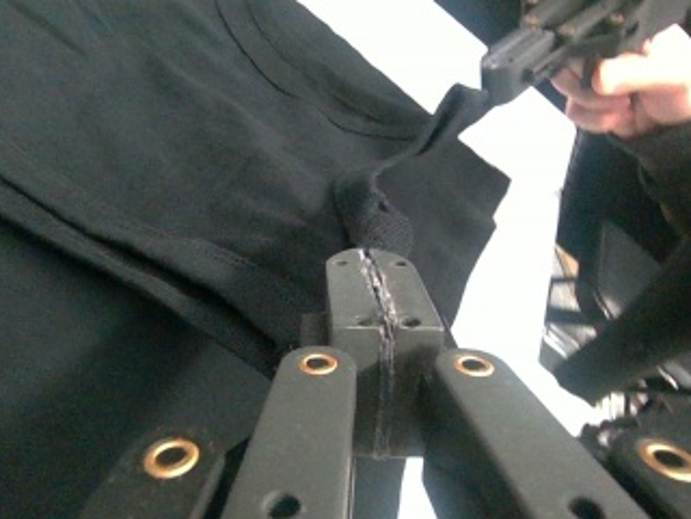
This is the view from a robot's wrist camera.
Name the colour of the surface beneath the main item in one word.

White

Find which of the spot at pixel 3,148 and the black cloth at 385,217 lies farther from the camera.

the black cloth at 385,217

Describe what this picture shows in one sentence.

A gripper in the foreground and another held in a person's hand are pinching parts of a dark garment lying on a white surface.

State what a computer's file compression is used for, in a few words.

Making files smaller

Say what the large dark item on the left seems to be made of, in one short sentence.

It seems to be made of soft woven or knitted fabric.

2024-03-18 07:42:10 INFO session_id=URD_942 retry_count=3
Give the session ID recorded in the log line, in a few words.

URD_942

